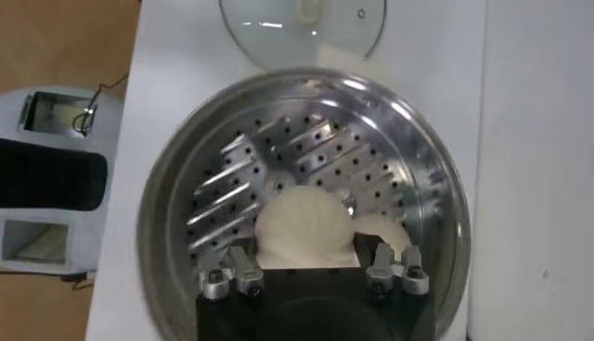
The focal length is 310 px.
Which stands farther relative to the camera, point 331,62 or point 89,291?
point 89,291

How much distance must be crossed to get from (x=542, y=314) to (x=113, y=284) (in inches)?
27.96

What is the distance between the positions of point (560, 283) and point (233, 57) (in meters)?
0.690

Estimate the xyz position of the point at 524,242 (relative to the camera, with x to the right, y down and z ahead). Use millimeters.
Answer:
(401, 118, 537)

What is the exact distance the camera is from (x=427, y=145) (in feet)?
0.960

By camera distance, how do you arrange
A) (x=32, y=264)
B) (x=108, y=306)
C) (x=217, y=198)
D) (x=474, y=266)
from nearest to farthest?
(x=217, y=198), (x=108, y=306), (x=474, y=266), (x=32, y=264)

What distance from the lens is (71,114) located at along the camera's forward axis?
39.73 inches

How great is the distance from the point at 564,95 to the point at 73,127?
131.9 cm

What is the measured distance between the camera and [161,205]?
0.279m

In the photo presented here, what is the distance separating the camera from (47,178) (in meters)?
0.790

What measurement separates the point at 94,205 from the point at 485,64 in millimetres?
1052

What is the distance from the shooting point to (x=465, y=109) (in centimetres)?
54.1

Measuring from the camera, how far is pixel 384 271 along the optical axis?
155 mm

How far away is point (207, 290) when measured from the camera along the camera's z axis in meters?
0.143

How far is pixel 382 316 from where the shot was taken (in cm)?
13.4

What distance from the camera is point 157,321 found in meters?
0.245

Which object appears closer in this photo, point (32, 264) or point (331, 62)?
point (331, 62)

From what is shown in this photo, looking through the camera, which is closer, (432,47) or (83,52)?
(432,47)

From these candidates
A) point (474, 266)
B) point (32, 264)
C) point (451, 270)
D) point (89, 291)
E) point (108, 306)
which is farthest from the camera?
point (89, 291)

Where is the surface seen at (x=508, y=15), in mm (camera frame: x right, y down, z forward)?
(387, -297, 559)

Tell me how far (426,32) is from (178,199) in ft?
1.640

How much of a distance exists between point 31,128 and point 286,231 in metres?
1.089

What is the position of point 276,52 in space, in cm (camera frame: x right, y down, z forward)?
(-3.8, -20.3, 50.2)
